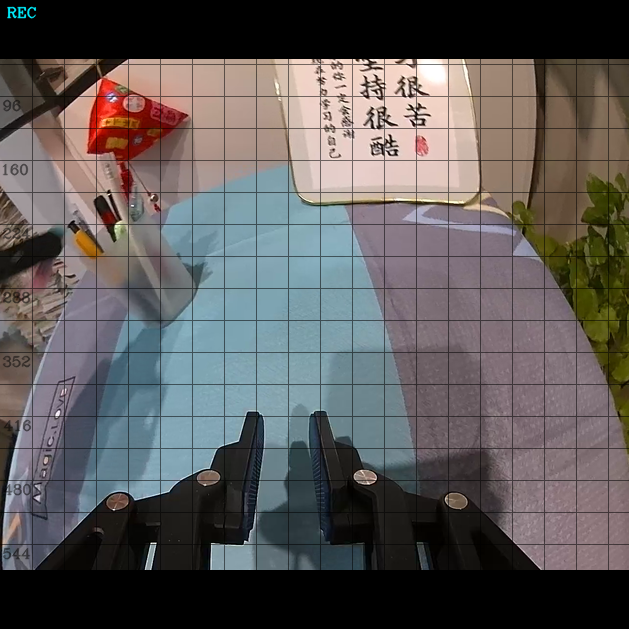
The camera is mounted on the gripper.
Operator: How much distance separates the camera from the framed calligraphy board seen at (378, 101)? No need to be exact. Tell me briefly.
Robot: 23 cm, roughly.
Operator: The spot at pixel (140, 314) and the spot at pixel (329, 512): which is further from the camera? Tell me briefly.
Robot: The spot at pixel (140, 314), I'd say.
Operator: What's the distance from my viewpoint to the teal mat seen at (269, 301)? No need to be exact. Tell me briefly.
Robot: Approximately 24 cm.
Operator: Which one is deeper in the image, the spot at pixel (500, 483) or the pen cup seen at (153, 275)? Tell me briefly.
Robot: The more distant is the pen cup seen at (153, 275).
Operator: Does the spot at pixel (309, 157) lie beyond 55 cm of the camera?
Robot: no
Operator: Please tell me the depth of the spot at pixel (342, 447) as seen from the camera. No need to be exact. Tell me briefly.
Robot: Approximately 9 cm.
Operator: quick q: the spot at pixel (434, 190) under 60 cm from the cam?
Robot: yes
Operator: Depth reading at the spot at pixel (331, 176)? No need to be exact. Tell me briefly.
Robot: That's 29 cm.
